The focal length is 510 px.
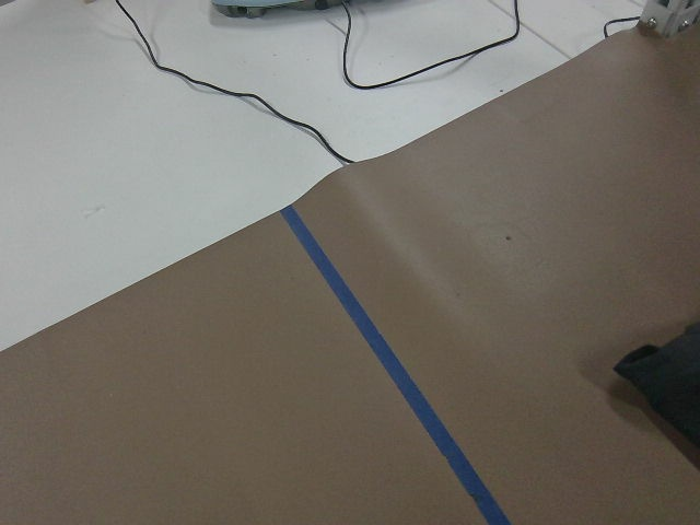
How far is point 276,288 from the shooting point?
356 millimetres

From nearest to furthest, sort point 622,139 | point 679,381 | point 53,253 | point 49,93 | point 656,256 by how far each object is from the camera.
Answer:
point 679,381, point 656,256, point 622,139, point 53,253, point 49,93

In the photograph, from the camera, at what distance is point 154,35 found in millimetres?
703

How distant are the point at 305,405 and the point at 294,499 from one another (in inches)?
2.08

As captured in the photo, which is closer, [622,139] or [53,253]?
[622,139]

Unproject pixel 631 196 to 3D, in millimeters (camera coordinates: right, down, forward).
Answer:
(204, -50, 370)

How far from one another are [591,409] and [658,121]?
0.817 ft

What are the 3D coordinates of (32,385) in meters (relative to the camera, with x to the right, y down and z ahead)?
(-0.210, 0.079, 0.334)

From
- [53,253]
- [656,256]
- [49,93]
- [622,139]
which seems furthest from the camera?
[49,93]

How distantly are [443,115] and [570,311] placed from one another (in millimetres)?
320

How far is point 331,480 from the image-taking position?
0.289 metres

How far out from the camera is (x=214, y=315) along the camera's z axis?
350 millimetres

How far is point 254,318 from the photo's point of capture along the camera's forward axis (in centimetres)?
34.5

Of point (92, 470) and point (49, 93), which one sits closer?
point (92, 470)

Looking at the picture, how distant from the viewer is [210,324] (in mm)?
346

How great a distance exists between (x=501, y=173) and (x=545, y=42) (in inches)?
13.26

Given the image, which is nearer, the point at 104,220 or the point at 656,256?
the point at 656,256

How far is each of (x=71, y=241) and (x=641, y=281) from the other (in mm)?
518

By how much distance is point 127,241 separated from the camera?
1.706 ft

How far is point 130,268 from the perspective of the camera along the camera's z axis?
0.502 m

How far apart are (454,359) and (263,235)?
165 millimetres

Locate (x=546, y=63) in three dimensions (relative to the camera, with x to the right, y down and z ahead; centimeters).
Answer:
(23.3, -24.0, 60.5)

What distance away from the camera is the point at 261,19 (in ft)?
2.300
